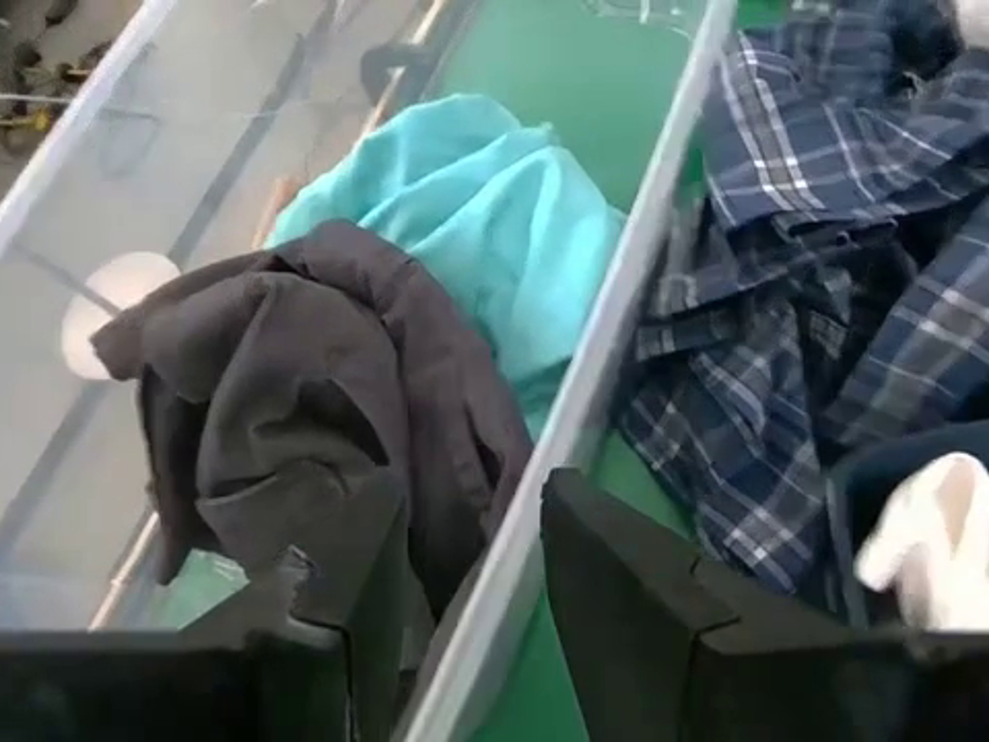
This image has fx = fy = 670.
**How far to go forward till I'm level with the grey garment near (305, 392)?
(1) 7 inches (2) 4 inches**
1

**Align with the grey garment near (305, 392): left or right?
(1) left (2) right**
1

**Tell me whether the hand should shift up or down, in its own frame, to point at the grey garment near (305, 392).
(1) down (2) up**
1

